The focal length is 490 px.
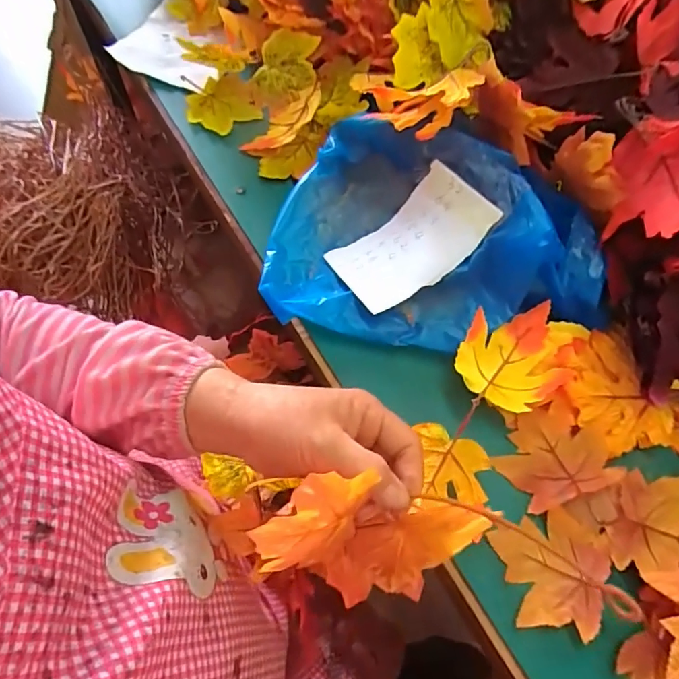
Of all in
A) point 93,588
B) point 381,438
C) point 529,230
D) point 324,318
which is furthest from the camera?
point 324,318

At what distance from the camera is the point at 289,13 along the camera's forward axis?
0.539 meters

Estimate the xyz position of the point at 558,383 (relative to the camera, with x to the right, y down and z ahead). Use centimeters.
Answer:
(16.9, 3.4, 37.4)

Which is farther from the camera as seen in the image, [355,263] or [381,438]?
[355,263]

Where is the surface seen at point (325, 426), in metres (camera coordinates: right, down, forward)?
(-0.008, 0.048, 0.269)

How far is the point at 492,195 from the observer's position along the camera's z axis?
418 millimetres

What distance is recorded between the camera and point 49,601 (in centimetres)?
18.8

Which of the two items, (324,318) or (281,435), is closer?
(281,435)

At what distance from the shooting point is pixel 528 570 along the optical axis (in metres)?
0.342

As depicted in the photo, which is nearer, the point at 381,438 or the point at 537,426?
the point at 381,438

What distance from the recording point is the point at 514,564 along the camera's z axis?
0.344 meters

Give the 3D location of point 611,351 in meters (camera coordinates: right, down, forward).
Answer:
(0.222, 0.010, 0.397)

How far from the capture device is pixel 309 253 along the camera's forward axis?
451 mm

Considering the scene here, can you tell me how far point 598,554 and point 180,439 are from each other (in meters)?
0.300

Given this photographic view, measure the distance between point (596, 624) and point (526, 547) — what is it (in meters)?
0.059

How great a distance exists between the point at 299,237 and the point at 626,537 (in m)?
0.352

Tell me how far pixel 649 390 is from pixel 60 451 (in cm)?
39.4

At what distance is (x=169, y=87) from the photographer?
58.5cm

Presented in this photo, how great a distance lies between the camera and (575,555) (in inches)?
13.63

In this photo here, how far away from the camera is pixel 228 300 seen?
1363 millimetres

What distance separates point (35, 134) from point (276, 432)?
852 mm

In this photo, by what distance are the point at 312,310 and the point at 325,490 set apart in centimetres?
20.4

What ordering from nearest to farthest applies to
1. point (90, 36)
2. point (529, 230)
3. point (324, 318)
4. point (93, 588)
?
1. point (93, 588)
2. point (529, 230)
3. point (324, 318)
4. point (90, 36)
